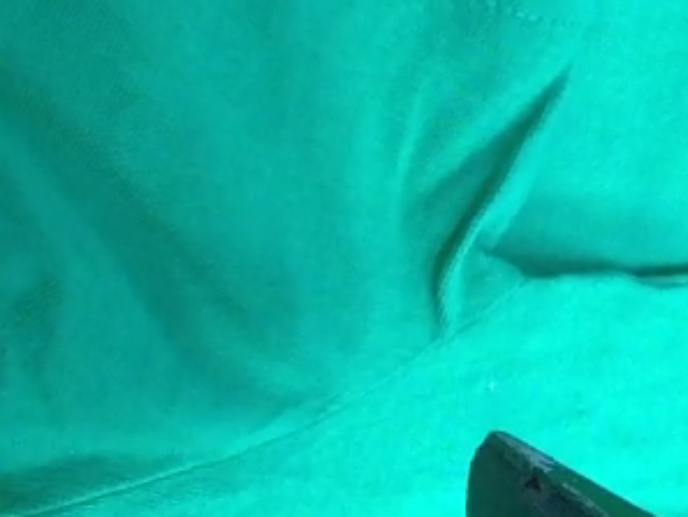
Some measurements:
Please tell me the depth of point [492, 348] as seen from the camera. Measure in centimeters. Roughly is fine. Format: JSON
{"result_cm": 22}

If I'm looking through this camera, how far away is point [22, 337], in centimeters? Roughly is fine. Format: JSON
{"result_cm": 15}

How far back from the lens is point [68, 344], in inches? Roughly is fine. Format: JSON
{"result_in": 6}

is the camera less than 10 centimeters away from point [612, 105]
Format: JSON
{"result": false}

